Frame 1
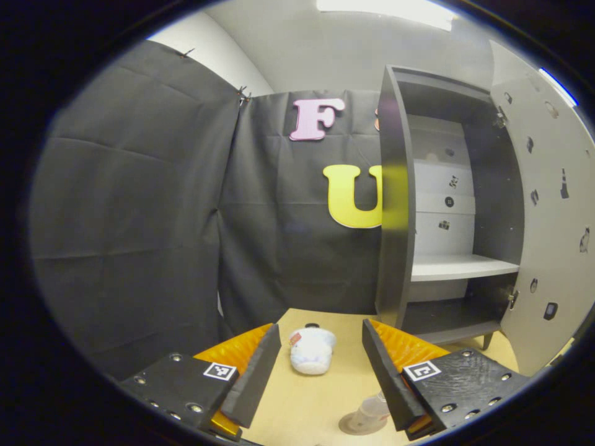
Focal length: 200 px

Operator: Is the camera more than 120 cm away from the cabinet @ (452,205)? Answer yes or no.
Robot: no
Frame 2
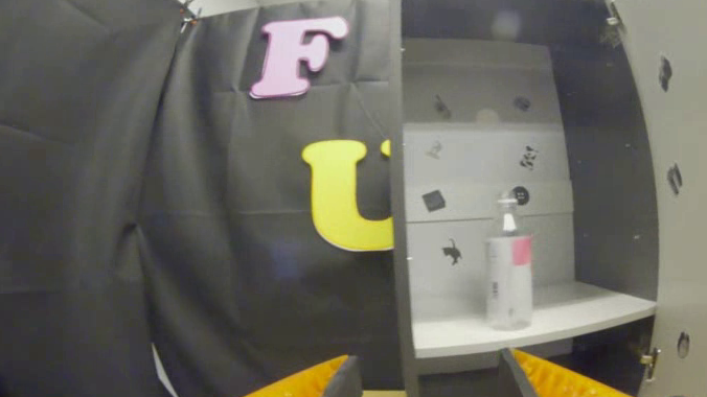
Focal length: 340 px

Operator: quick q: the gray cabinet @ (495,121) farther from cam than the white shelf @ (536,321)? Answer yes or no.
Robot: yes
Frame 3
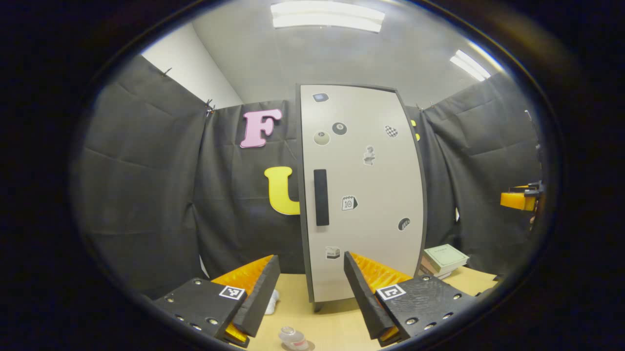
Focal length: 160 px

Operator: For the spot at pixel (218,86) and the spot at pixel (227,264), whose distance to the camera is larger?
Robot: the spot at pixel (218,86)
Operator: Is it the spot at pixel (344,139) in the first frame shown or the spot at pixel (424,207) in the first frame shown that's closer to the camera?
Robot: the spot at pixel (424,207) in the first frame shown
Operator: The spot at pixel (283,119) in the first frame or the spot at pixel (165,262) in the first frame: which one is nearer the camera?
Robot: the spot at pixel (165,262) in the first frame
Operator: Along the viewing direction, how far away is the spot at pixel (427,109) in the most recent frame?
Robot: about 106.2 cm
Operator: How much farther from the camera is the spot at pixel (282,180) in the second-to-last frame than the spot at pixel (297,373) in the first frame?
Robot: 45.2 cm
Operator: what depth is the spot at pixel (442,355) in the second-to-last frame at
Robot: about 32.0 cm
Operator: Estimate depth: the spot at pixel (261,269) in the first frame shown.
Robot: about 87.8 cm
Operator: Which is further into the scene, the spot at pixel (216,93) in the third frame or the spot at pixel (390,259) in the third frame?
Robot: the spot at pixel (216,93) in the third frame
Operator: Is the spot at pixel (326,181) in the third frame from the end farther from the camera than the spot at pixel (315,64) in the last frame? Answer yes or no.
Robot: no
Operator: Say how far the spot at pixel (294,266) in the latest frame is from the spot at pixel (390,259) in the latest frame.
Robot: about 58.5 cm
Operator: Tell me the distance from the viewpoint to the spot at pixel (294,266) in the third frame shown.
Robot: about 73.2 cm
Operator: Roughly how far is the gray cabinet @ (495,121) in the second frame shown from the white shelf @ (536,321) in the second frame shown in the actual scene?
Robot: about 45.0 cm
